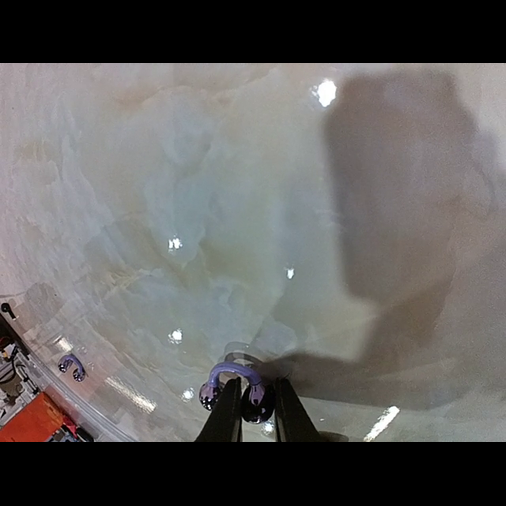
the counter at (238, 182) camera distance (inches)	2.7
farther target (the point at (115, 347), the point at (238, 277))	point at (115, 347)
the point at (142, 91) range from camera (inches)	2.6
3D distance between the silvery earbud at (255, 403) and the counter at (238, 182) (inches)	3.0
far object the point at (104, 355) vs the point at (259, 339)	point at (104, 355)
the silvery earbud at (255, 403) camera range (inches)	3.4
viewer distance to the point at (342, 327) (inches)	2.9
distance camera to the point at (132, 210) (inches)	3.5
